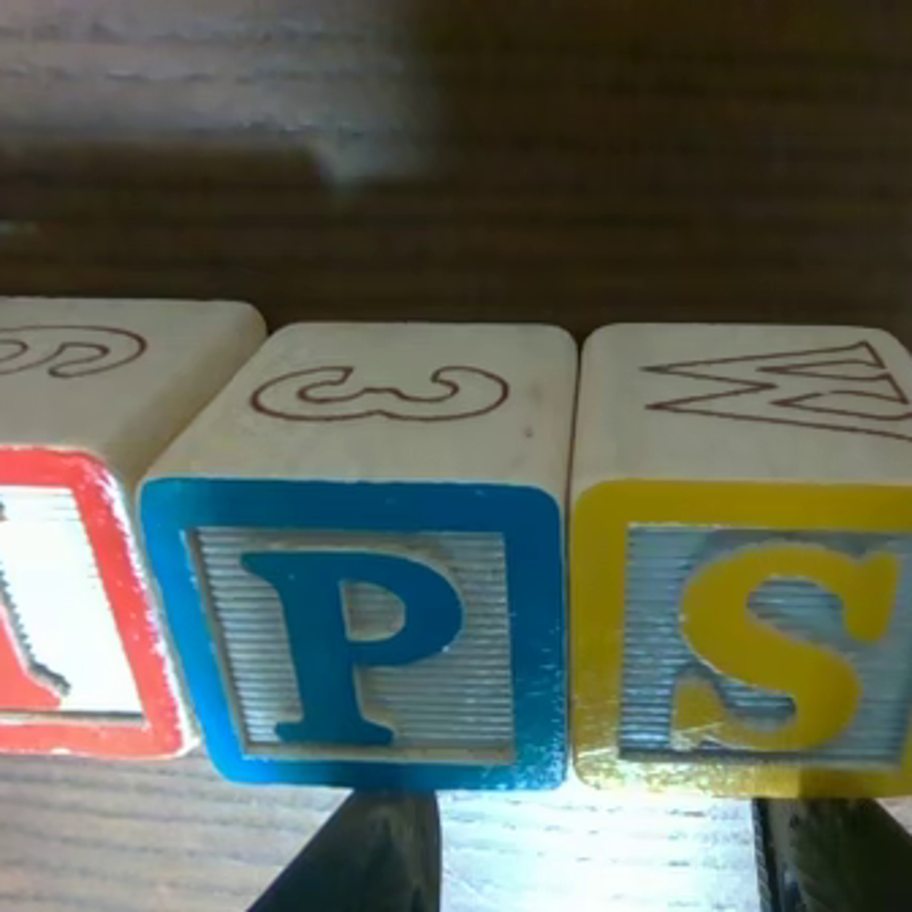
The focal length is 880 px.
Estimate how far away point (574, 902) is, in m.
0.127
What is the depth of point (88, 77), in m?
0.075
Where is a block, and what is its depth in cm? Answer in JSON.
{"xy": [793, 506], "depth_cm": 5.9}
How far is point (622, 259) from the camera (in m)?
0.081
